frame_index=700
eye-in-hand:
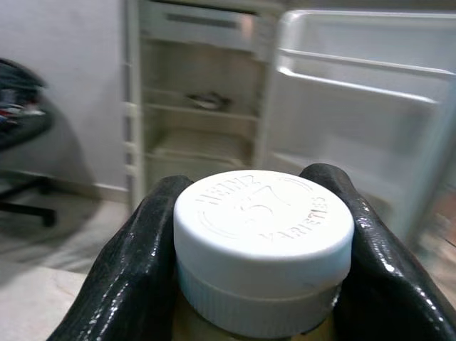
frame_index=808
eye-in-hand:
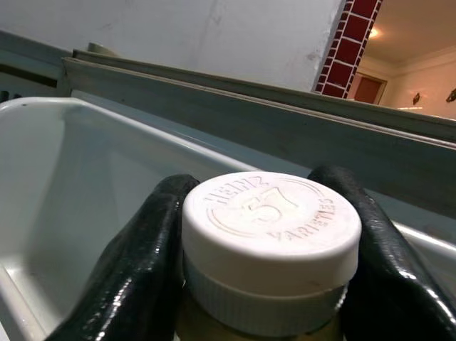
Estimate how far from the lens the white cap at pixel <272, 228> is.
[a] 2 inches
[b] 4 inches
[a]
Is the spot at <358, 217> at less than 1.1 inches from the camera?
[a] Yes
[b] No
[b]
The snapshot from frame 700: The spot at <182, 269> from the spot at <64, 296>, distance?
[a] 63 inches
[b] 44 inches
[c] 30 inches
[b]
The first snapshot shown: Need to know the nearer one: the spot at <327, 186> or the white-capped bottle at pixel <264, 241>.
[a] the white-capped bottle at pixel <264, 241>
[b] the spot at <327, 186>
[a]
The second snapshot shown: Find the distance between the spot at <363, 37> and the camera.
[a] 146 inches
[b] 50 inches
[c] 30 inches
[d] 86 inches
[c]
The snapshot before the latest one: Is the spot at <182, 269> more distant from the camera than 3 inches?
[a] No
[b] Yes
[a]
